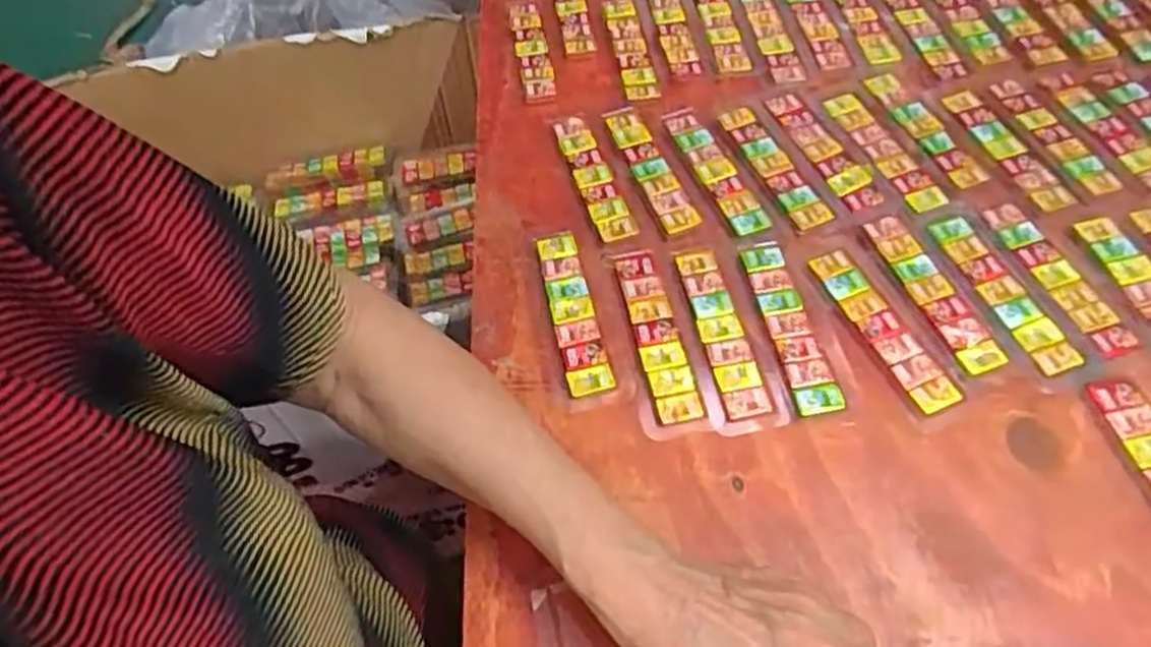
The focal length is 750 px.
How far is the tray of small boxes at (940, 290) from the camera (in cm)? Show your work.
Opposite edges: (879, 218), (991, 370)
Physical size ≈ 11.6 cm
Apparent size = √((991 - 879)² + (370 - 218)²) = 189 px
Distance from the camera = focal length · physical size / apparent size = 750 · 11.6 / 189 = 46.0 cm
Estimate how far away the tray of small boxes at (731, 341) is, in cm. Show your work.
Opposite edges: (704, 251), (751, 431)
Physical size ≈ 11.2 cm
Apparent size = √((751 - 704)² + (431 - 251)²) = 186 px
Distance from the camera = focal length · physical size / apparent size = 750 · 11.2 / 186 = 45.2 cm
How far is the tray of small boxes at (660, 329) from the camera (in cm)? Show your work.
Opposite edges: (627, 254), (684, 424)
Physical size ≈ 10.8 cm
Apparent size = √((684 - 627)² + (424 - 254)²) = 179 px
Distance from the camera = focal length · physical size / apparent size = 750 · 10.8 / 179 = 45.3 cm
